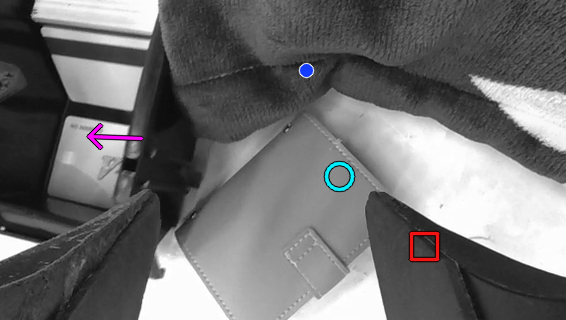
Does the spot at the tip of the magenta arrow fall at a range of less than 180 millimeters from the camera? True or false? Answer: False
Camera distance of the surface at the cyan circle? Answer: 225 millimeters
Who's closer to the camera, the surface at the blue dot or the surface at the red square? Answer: The surface at the red square
